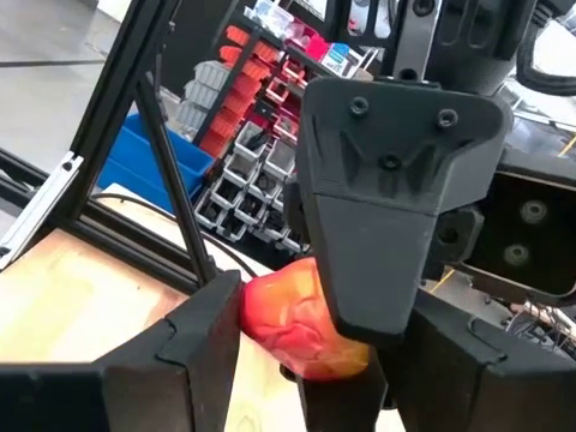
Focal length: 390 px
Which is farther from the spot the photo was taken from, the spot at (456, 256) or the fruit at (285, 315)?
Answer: the spot at (456, 256)
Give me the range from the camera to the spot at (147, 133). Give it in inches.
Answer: 17.6 inches
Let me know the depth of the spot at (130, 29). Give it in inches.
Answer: 15.8 inches
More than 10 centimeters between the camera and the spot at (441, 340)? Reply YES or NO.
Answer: NO
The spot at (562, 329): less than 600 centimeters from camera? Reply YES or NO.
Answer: YES
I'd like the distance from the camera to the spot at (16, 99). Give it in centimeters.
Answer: 237.7 centimeters
